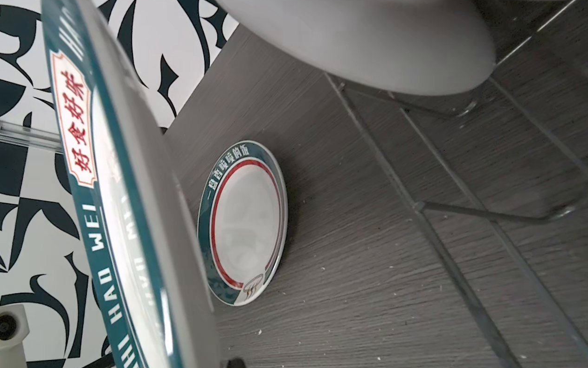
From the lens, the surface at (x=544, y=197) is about 22cm away.
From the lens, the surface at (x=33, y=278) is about 56cm away.
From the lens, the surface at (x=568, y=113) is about 22cm away.
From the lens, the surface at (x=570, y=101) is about 22cm away.
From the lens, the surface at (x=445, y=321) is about 24cm away.
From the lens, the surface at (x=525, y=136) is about 23cm away.
